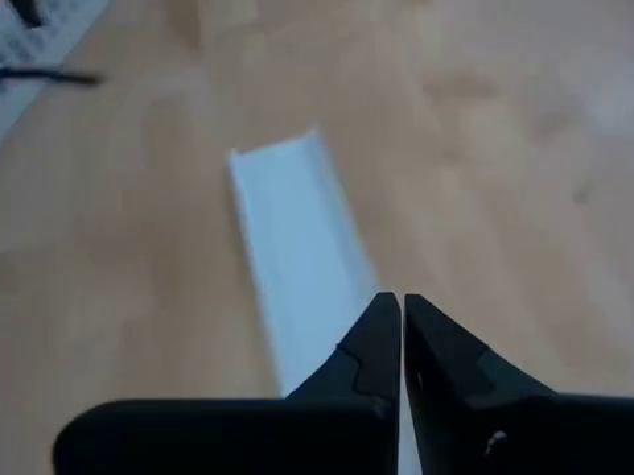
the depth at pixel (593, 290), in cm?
around 19.7 centimeters
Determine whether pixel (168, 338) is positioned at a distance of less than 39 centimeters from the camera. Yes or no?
yes
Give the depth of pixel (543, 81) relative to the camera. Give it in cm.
around 25.9 centimeters
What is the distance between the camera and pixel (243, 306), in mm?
around 216 millimeters
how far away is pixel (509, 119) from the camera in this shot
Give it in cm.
around 24.8 centimeters
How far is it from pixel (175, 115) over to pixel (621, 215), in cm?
around 26.8 centimeters
